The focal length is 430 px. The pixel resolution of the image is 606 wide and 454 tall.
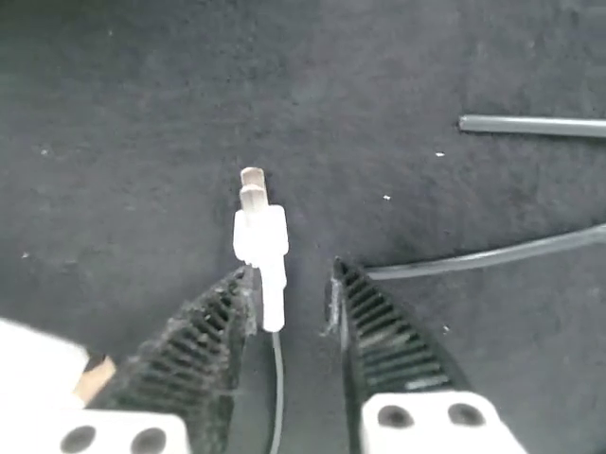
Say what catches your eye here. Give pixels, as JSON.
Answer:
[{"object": "white plug", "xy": [260, 239]}]

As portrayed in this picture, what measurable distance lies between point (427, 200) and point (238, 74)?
2.66 inches

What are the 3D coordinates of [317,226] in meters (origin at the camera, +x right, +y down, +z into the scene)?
(0.006, 0.002, 0.134)

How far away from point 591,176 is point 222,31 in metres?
0.118

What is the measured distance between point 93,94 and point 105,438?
0.084 metres

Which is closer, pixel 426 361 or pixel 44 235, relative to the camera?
pixel 426 361

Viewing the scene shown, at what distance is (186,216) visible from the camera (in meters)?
0.129

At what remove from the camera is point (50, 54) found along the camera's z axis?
0.108 metres

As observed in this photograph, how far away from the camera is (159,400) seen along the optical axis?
0.265ft

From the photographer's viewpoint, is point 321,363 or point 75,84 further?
point 321,363

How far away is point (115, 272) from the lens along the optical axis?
134 mm

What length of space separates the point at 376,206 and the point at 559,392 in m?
0.116

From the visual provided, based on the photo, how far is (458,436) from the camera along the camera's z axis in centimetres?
7.1

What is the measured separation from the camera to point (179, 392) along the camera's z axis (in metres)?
0.083

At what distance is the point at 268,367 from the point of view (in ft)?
0.507

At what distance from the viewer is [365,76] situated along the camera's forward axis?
0.383ft

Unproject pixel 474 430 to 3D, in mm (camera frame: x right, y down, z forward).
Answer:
(29, 35, 72)

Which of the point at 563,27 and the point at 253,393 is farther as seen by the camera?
the point at 253,393
